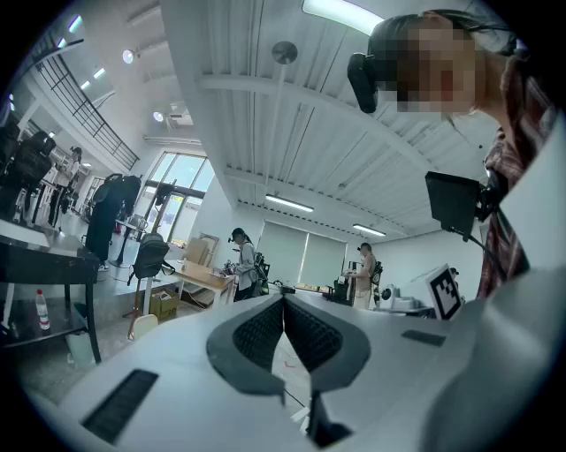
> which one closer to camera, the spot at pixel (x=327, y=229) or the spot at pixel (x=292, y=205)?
the spot at pixel (x=292, y=205)
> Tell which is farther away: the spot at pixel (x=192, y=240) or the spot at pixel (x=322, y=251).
the spot at pixel (x=322, y=251)
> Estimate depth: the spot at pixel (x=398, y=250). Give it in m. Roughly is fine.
3.8 m
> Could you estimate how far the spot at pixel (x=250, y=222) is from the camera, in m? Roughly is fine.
4.7 m
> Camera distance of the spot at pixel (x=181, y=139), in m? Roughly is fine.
4.3 m
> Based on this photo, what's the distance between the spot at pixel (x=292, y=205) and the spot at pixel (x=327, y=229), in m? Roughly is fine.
2.6 m
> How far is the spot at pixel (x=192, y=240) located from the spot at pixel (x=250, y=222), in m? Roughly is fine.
2.1 m
